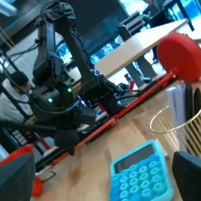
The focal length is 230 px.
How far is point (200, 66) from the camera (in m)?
0.576
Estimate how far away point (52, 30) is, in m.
0.634
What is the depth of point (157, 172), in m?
0.368
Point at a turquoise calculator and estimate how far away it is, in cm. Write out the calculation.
Position in the image: (141, 181)
Edges: (109, 193), (167, 167)
Apparent size = sqrt((167 - 109)^2 + (193 - 167)^2) = 64 px
True size: about 10.8 cm
Depth = focal length * true size / apparent size = 230 * 10.8 / 64 = 38.8 cm
